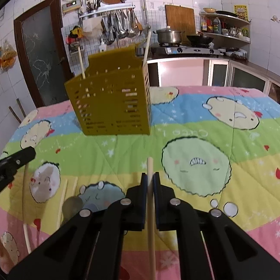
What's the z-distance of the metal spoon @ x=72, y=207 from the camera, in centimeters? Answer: 16.2 cm.
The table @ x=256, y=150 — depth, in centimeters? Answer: 17.5 cm.
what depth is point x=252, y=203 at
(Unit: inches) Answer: 4.7 in.
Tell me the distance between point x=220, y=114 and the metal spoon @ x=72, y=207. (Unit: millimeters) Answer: 348 mm.
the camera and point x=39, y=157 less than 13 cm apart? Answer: No.
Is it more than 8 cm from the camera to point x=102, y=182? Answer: Yes.
